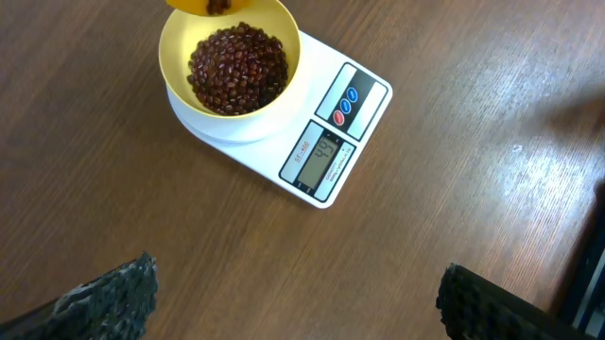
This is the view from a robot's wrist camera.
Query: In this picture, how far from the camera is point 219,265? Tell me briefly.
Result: Somewhere near 31.5 centimetres.
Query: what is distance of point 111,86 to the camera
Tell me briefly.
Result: 33.9 centimetres, roughly.
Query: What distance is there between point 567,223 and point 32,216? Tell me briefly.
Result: Approximately 56.9 centimetres.
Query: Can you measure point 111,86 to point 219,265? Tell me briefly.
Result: approx 23.2 centimetres
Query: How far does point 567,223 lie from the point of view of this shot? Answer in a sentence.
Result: I'd say 32.8 centimetres.
